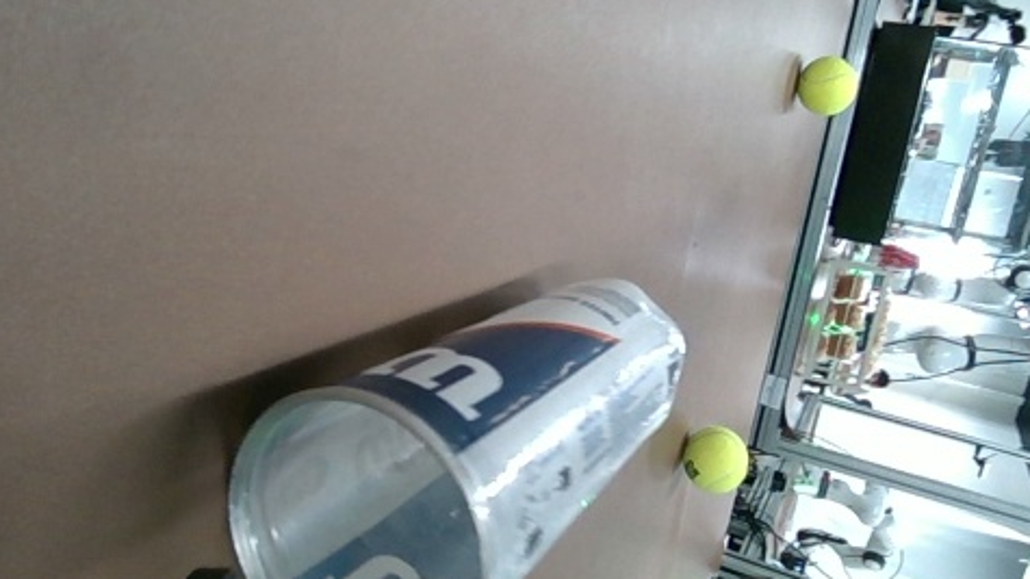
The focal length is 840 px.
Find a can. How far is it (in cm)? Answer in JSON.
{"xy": [406, 491], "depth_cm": 22.3}
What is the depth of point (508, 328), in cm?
27.6
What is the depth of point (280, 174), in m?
0.21
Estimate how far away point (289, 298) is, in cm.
22.3
